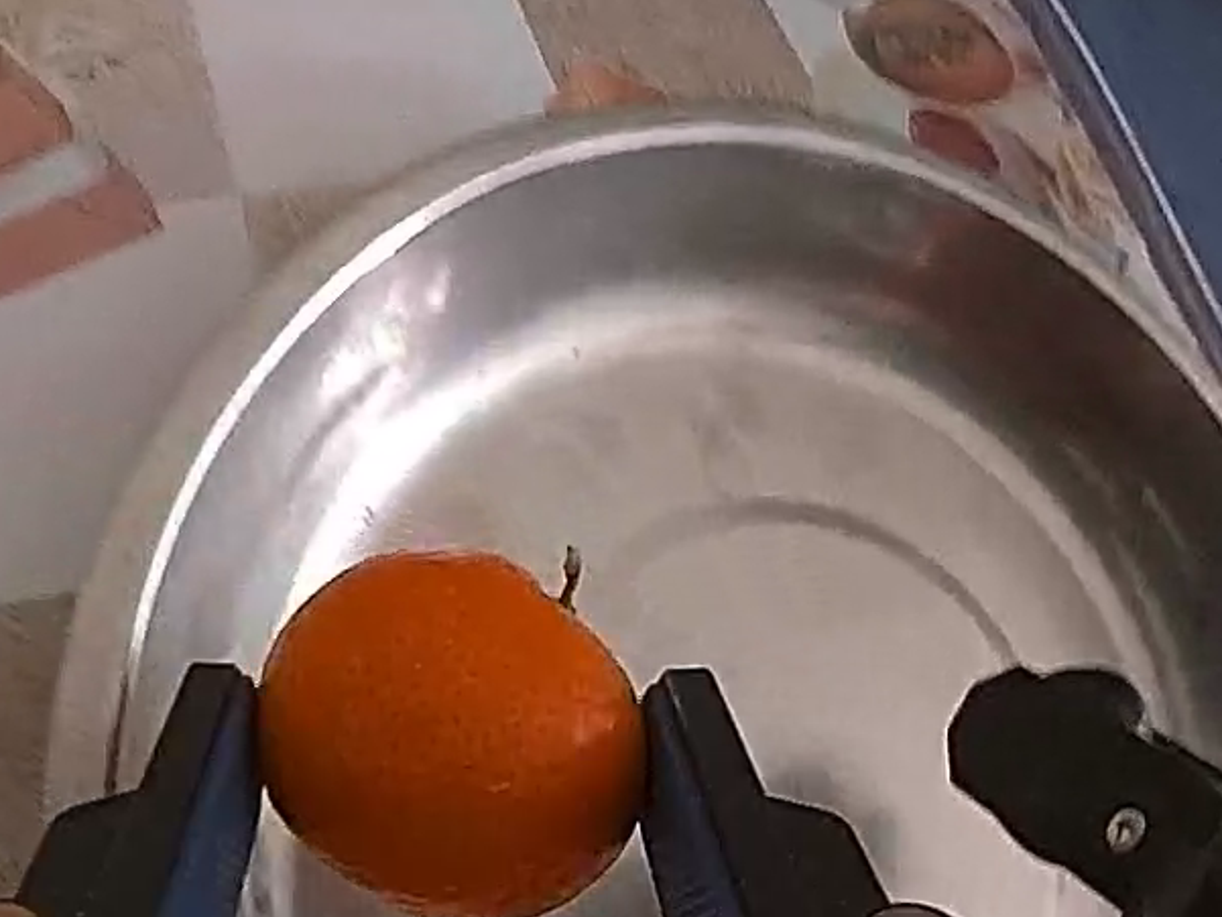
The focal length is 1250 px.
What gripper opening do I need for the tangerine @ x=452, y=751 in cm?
3.8 centimeters.

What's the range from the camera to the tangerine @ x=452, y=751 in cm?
10.7 centimeters.

